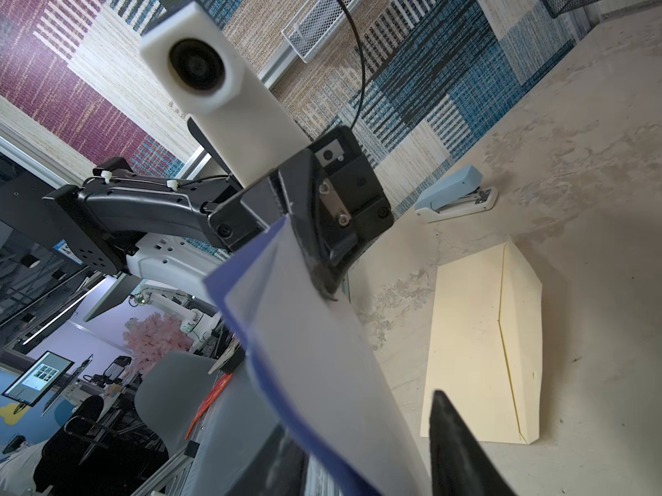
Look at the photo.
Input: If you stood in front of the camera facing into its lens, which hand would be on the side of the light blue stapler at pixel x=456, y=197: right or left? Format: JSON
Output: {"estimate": "left"}
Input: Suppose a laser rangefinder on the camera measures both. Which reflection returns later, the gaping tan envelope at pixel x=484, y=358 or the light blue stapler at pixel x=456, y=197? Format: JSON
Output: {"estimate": "the light blue stapler"}
